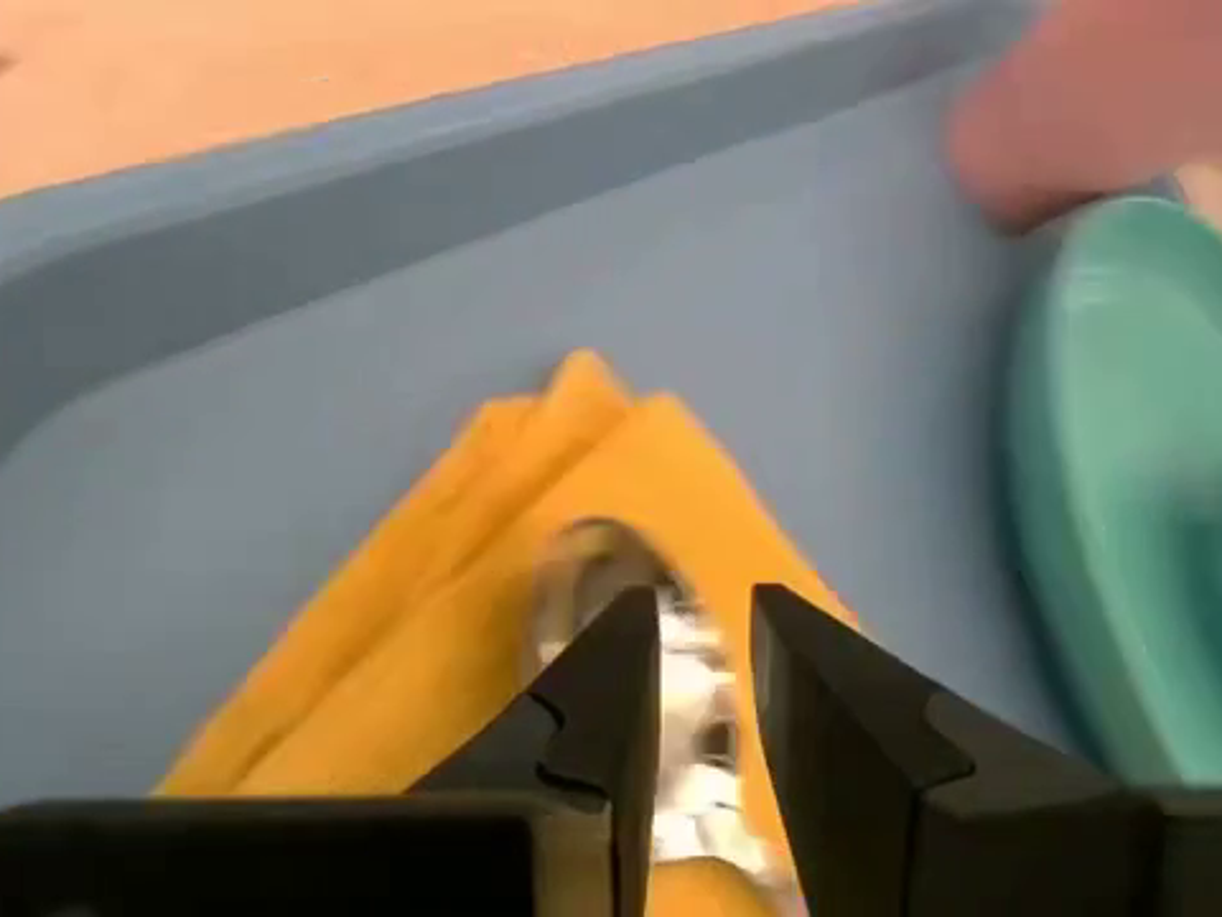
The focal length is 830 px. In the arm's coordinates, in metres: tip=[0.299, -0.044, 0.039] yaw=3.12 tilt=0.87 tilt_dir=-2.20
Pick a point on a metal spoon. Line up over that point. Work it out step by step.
Metal spoon: at (594, 566)
Spot straight below the gripper: (524, 647)
Error right in the image ≈ 0.003 m
Error up in the image ≈ 0.011 m
Image right, in the arm's axes = (cos(yaw), sin(yaw)) = (cos(3.12), sin(3.12)) = (-1.000, 0.022)
Image up, in the arm's axes = (-sin(yaw), cos(yaw)) = (-0.022, -1.000)
Move = error right · image right + error up · image up = 0.003 · (-1.000, 0.022) + 0.011 · (-0.022, -1.000) = (-0.003, -0.011) m
New position = tip + move = (0.299, -0.044) + (-0.003, -0.011) = (0.296, -0.055) m
Length of the move = √((-0.003)² + (-0.011)²) = 0.011 m
Already lined up (within 0.02 m)? 0.011 < 0.02, so yes
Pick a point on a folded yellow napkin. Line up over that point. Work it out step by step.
Folded yellow napkin: at (436, 587)
Spot straight below the gripper: (524, 647)
Error right in the image ≈ -0.021 m
Error up in the image ≈ 0.007 m
Image right, in the arm's axes = (cos(yaw), sin(yaw)) = (cos(3.12), sin(3.12)) = (-1.000, 0.022)
Image up, in the arm's axes = (-sin(yaw), cos(yaw)) = (-0.022, -1.000)
Move = error right · image right + error up · image up = -0.021 · (-1.000, 0.022) + 0.007 · (-0.022, -1.000) = (0.021, -0.007) m
New position = tip + move = (0.299, -0.044) + (0.021, -0.007) = (0.320, -0.051) m
Length of the move = √(0.021² + (-0.007)²) = 0.022 m
Already lined up (within 0.02 m)? 0.022 ≥ 0.02, so no
